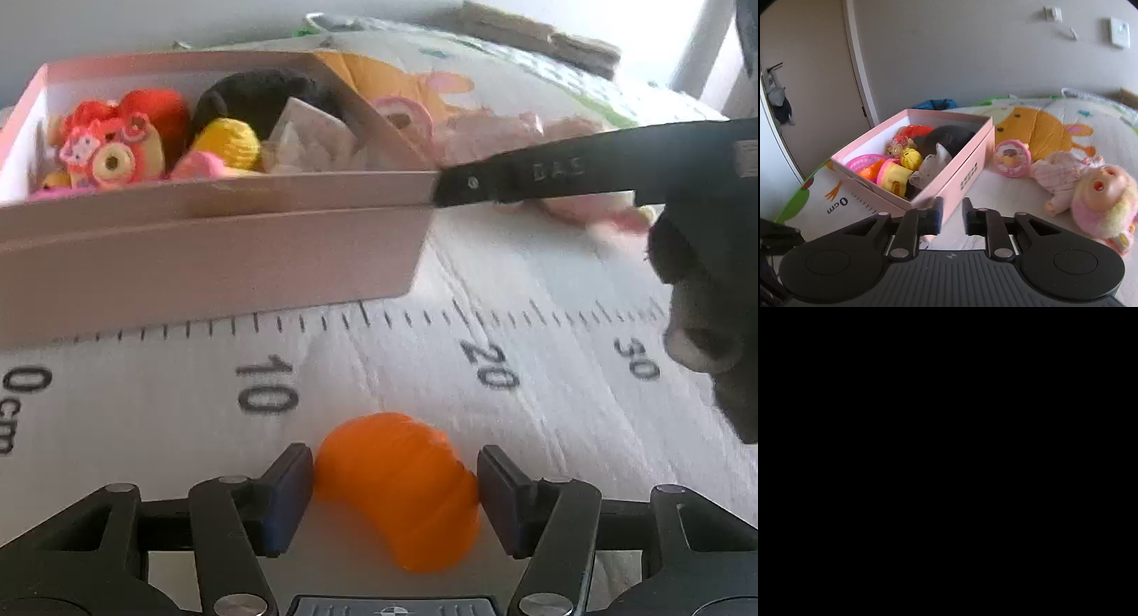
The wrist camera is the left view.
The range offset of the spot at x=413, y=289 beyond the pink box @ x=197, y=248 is 3 in.
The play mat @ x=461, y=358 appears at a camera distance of 9 in.
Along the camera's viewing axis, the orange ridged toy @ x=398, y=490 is 5 in out.
